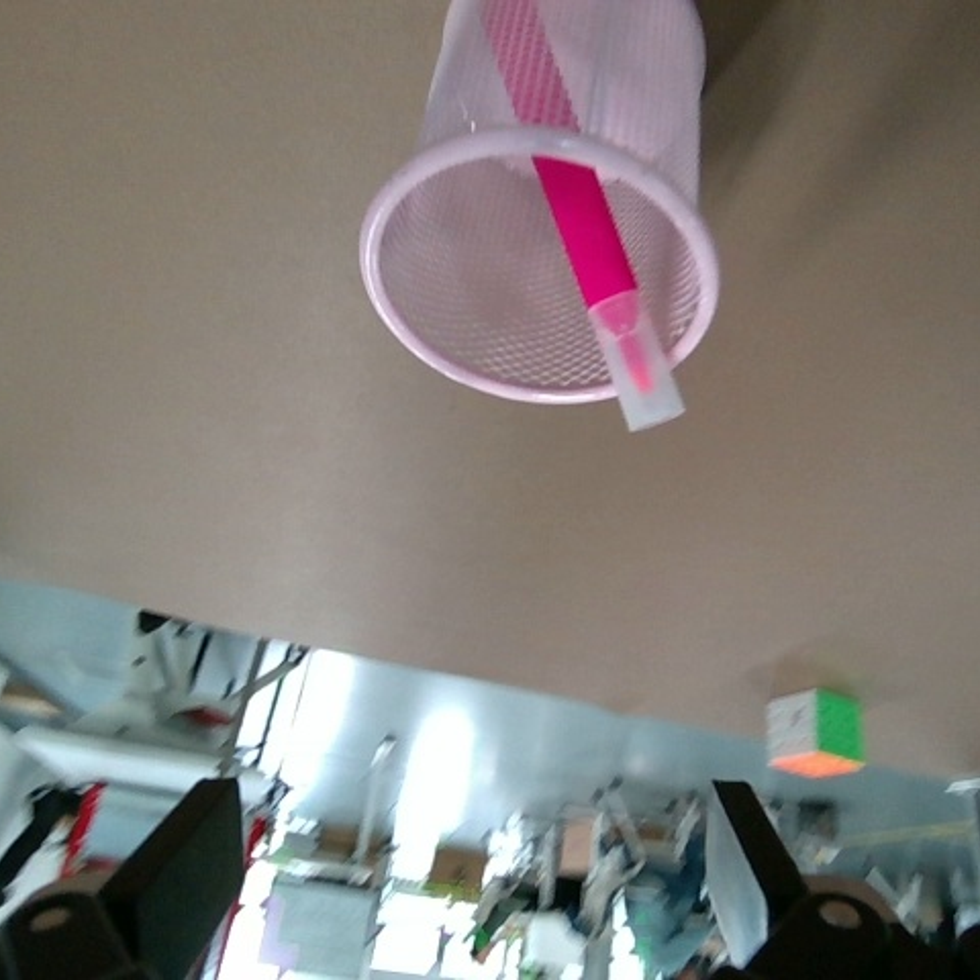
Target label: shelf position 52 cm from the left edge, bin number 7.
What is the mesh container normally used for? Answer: It is normally used for holding pens and other stationery.
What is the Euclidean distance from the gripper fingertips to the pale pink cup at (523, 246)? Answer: 16.3 centimeters.
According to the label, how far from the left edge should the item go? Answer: It should go 52 cm from the left edge.
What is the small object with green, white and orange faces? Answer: A puzzle cube.
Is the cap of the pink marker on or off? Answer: The cap is on.
